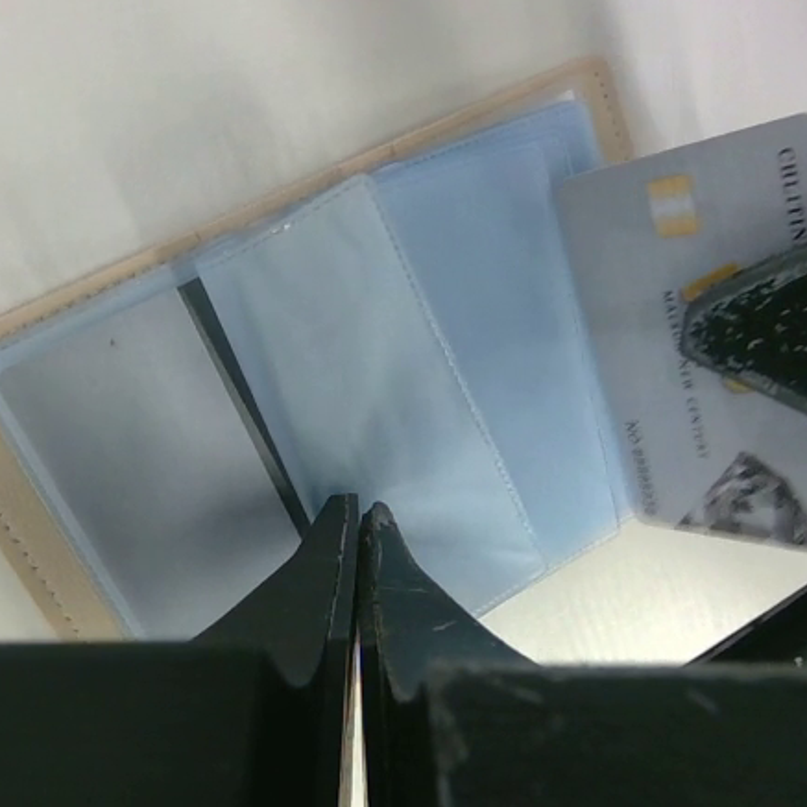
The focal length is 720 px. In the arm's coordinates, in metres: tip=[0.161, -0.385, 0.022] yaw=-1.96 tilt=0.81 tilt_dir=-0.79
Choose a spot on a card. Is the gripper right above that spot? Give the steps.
Card: pixel (660, 228)
Going straight down, the gripper lands at: (344, 513)
Error right in the image ≈ 0.055 m
Error up in the image ≈ 0.058 m
Image right, in the arm's axes = (cos(yaw), sin(yaw)) = (cos(-1.96), sin(-1.96)) = (-0.379, -0.925)
Image up, in the arm's axes = (-sin(yaw), cos(yaw)) = (0.925, -0.379)
Move = error right · image right + error up · image up = 0.055 · (-0.379, -0.925) + 0.058 · (0.925, -0.379) = (0.033, -0.073) m
Goal = tip + move = (0.161, -0.385) + (0.033, -0.073) = (0.194, -0.458) m
Distance to move = √(0.033² + (-0.073)²) = 0.080 m
Lined up (within 0.02 m)? 0.080 ≥ 0.02, so no
